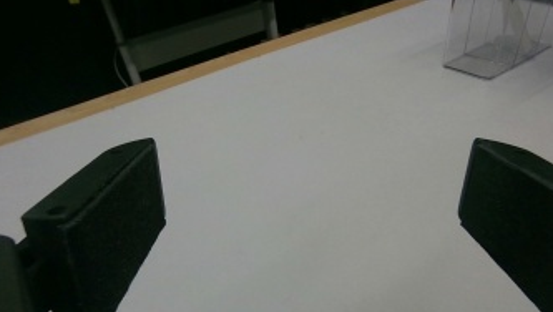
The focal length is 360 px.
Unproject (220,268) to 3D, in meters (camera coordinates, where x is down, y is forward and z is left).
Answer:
(0.070, 0.224, 0.035)

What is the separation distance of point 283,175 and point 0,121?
174.1 cm

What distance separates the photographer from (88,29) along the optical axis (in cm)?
153.5

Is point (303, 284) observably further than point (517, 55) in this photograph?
No

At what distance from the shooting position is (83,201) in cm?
7.0

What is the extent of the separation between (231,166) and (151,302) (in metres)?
0.132

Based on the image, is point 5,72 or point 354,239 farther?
point 5,72

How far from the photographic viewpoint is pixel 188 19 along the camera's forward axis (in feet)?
6.684

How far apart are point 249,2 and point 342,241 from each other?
2068 millimetres

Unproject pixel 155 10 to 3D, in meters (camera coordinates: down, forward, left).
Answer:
(-0.750, 1.912, 0.625)

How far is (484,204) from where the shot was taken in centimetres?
9.1

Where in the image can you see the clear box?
[499,24]

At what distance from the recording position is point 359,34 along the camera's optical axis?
0.543 m

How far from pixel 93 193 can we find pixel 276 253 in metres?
0.169

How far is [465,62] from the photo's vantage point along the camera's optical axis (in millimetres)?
390

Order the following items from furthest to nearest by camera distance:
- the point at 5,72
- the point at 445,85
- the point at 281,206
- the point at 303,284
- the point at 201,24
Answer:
the point at 201,24, the point at 5,72, the point at 445,85, the point at 281,206, the point at 303,284

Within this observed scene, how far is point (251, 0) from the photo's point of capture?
6.931 feet

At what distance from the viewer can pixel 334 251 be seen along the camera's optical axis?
0.728ft
